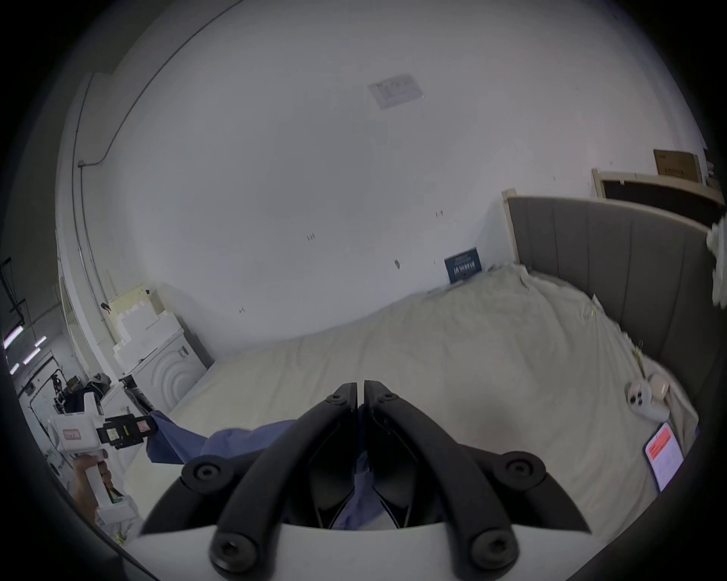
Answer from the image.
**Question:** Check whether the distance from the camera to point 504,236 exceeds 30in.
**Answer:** yes

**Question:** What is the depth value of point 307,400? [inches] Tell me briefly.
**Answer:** About 25.2in from the camera.

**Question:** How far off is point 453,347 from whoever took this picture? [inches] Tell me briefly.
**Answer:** Roughly 23.3in.

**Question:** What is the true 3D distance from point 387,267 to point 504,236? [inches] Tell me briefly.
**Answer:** 25.0in or so.

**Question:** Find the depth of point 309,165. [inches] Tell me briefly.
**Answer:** About 35.2in.

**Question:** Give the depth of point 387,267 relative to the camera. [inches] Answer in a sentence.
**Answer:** That's 41.3in.

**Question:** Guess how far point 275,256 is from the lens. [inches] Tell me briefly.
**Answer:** Approximately 42.4in.

